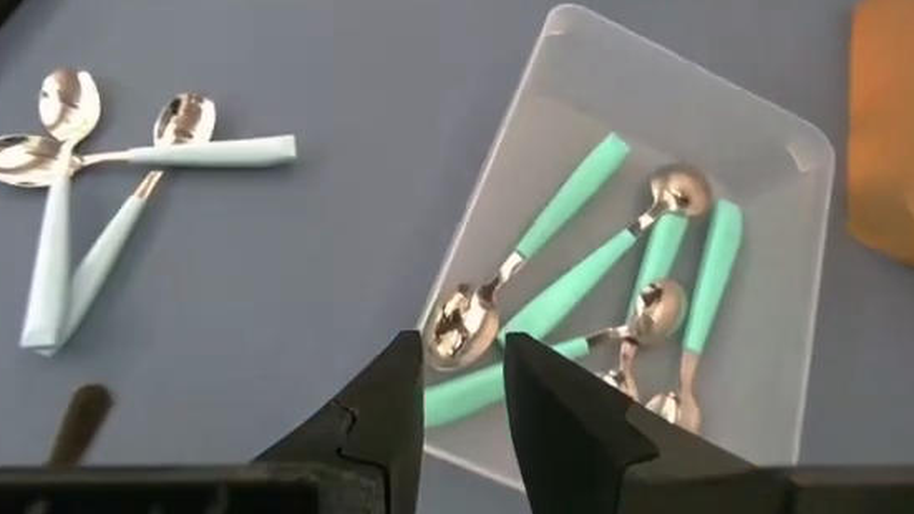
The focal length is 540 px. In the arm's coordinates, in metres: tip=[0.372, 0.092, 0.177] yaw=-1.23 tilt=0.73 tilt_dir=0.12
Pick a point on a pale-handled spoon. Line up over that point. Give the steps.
Pale-handled spoon: pixel (463, 319)
Going straight down, the gripper lands at: (371, 418)
Error right in the picture ≈ 0.045 m
Error up in the picture ≈ 0.050 m
Picture right, in the arm's axes = (cos(yaw), sin(yaw)) = (cos(-1.23), sin(-1.23)) = (0.334, -0.942)
Picture up, in the arm's axes = (-sin(yaw), cos(yaw)) = (0.942, 0.334)
Move = error right · picture right + error up · picture up = 0.045 · (0.334, -0.942) + 0.050 · (0.942, 0.334) = (0.062, -0.026) m
Target = tip + move = (0.372, 0.092) + (0.062, -0.026) = (0.434, 0.066) m
Distance to move = √(0.062² + (-0.026)²) = 0.067 m
Already lined up (within 0.02 m)? 0.067 ≥ 0.02, so no
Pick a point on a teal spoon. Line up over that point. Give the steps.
Teal spoon: pixel (463, 395)
Going straight down, the gripper lands at: (371, 418)
Error right in the picture ≈ 0.044 m
Error up in the picture ≈ 0.011 m
Picture right, in the arm's axes = (cos(yaw), sin(yaw)) = (cos(-1.23), sin(-1.23)) = (0.334, -0.942)
Picture up, in the arm's axes = (-sin(yaw), cos(yaw)) = (0.942, 0.334)
Move = error right · picture right + error up · picture up = 0.044 · (0.334, -0.942) + 0.011 · (0.942, 0.334) = (0.025, -0.038) m
Target = tip + move = (0.372, 0.092) + (0.025, -0.038) = (0.397, 0.054) m
Distance to move = √(0.025² + (-0.038)²) = 0.045 m
Already lined up (within 0.02 m)? 0.045 ≥ 0.02, so no
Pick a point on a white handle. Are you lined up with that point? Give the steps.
White handle: pixel (256, 153)
Going straight down, the gripper lands at: (371, 418)
Error right in the picture ≈ -0.070 m
Error up in the picture ≈ 0.137 m
Picture right, in the arm's axes = (cos(yaw), sin(yaw)) = (cos(-1.23), sin(-1.23)) = (0.334, -0.942)
Picture up, in the arm's axes = (-sin(yaw), cos(yaw)) = (0.942, 0.334)
Move = error right · picture right + error up · picture up = -0.070 · (0.334, -0.942) + 0.137 · (0.942, 0.334) = (0.106, 0.112) m
Target = tip + move = (0.372, 0.092) + (0.106, 0.112) = (0.478, 0.204) m
Distance to move = √(0.106² + 0.112²) = 0.154 m
Lined up (within 0.02 m)? 0.154 ≥ 0.02, so no
